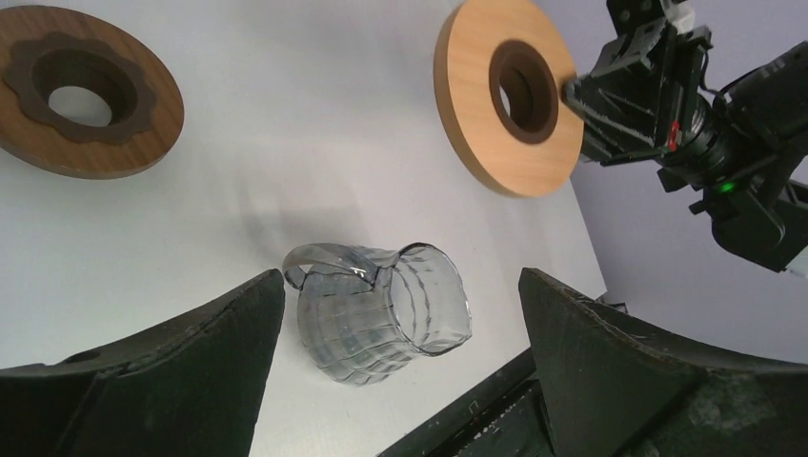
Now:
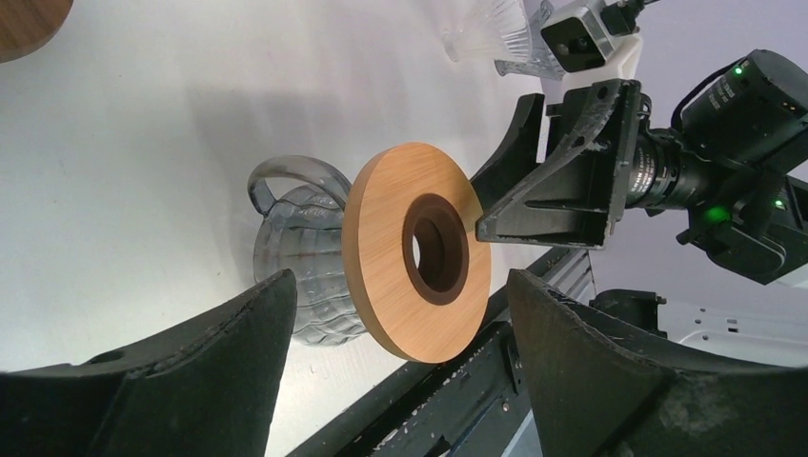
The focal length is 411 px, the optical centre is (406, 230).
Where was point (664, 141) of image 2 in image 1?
moved
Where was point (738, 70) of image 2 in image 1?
moved
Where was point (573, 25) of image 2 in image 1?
moved
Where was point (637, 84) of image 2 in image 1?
moved
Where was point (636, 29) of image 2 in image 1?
moved
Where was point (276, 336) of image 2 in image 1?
on the gripper
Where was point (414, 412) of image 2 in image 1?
out of view
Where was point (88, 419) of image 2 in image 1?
on the gripper
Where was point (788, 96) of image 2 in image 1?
moved
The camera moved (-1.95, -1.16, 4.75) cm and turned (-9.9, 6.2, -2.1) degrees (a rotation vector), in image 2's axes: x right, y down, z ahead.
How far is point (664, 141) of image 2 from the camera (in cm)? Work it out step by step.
In image 1: it moved, so can't triangulate
Depth ≈ 26.7 cm
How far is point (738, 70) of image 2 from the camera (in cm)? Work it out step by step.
In image 1: it moved, so can't triangulate
Depth ≈ 24.4 cm
